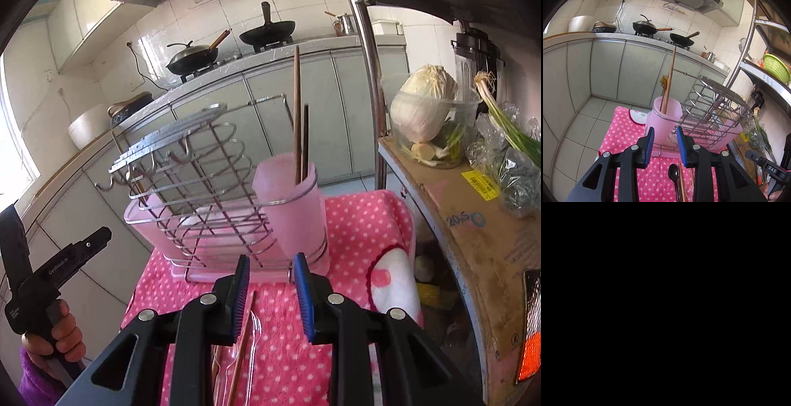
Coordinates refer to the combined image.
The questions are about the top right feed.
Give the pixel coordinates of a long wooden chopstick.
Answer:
[671, 74]

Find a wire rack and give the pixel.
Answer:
(710, 112)

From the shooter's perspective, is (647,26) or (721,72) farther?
(721,72)

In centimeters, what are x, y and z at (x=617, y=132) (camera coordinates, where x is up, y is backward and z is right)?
(-8.5, -26.8, -15.5)

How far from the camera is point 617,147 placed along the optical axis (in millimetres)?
233

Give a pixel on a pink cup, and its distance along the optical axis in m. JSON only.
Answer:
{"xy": [665, 118], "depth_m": 0.169}

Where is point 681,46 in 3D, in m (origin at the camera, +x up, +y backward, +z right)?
(0.715, -1.005, 0.186)

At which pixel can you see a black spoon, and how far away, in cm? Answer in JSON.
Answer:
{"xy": [674, 175], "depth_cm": 21.5}

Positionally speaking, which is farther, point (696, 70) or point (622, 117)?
point (696, 70)

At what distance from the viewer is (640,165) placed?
2.51 inches

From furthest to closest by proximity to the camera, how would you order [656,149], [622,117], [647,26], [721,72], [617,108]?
[721,72]
[647,26]
[617,108]
[622,117]
[656,149]

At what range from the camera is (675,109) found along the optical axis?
0.643 feet

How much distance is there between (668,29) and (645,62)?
0.442 meters

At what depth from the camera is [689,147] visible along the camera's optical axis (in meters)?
0.080

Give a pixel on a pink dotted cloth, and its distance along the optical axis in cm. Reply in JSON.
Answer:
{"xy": [623, 132], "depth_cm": 28.0}

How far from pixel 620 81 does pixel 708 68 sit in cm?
94.4

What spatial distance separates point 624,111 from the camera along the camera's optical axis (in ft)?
1.105

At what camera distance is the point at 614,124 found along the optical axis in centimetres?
28.1

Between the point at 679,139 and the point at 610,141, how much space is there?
0.235 metres

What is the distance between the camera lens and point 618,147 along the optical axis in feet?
0.769

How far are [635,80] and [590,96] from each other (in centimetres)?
65.4

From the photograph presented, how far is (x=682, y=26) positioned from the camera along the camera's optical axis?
1.041 m
